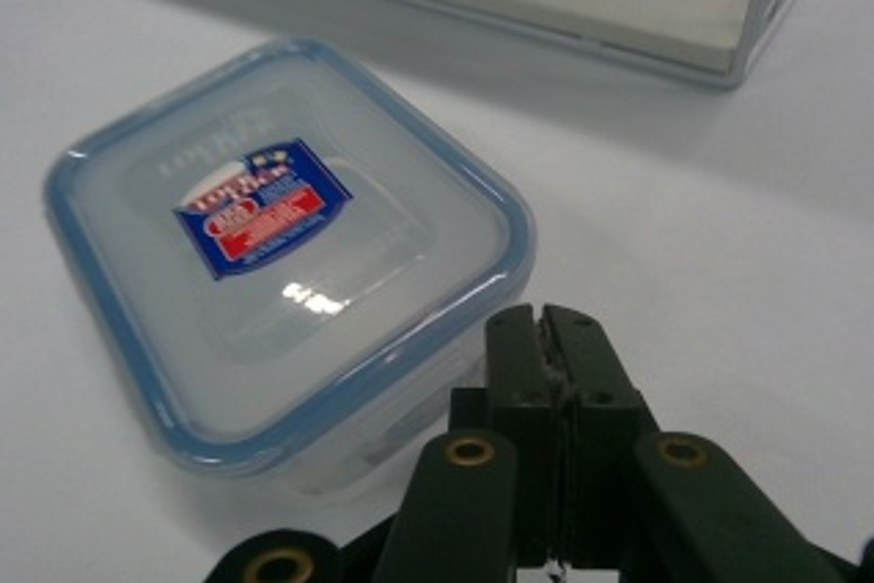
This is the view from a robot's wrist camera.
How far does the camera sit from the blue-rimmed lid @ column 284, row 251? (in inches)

5.7

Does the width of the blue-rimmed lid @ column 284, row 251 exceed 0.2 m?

No.

